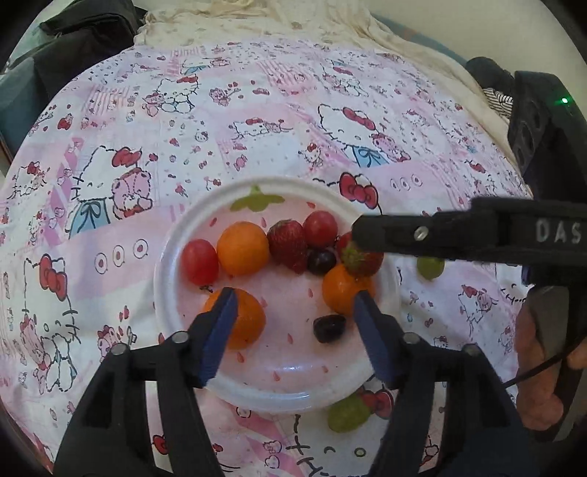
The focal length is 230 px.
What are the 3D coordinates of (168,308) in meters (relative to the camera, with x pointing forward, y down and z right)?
(0.136, 0.051, -0.089)

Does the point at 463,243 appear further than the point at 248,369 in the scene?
No

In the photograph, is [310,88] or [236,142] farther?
[310,88]

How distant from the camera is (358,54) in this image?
22.86 inches

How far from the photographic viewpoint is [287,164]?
22.9 centimetres

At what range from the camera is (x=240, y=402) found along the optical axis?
11.3 centimetres

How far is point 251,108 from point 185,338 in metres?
0.307

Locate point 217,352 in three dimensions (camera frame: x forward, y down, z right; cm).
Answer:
(7.6, 4.6, -3.1)

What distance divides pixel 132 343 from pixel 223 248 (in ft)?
0.362

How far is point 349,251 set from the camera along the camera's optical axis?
0.159m

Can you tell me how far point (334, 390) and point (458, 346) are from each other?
0.145 metres

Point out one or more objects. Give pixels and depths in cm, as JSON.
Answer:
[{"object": "strawberry", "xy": [361, 259], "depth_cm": 15.2}, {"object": "dark grape", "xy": [329, 327], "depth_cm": 16.0}, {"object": "white plate", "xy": [176, 294], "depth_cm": 14.7}]

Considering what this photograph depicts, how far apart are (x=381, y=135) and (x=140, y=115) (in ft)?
1.158

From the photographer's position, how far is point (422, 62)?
1.906 feet

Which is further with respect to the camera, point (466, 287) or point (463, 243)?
point (466, 287)

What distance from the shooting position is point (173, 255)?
0.511 feet

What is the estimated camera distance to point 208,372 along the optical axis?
0.065 m

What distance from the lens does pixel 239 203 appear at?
199 millimetres
